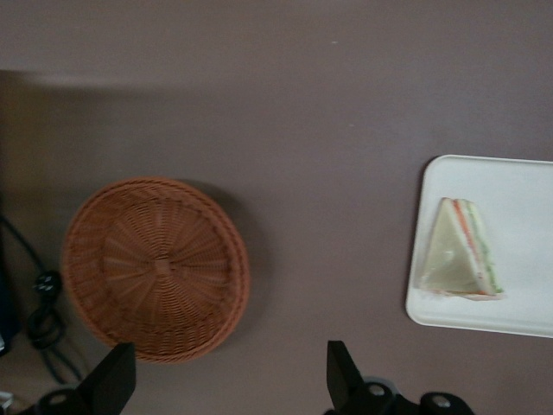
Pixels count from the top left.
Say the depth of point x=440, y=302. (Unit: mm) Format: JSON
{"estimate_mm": 521}
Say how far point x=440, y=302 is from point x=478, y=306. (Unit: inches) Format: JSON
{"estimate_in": 2.3}
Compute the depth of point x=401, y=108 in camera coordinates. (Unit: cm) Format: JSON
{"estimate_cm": 49.5}
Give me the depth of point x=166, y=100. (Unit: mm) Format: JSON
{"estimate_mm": 525}
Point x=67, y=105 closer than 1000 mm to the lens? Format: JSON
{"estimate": true}
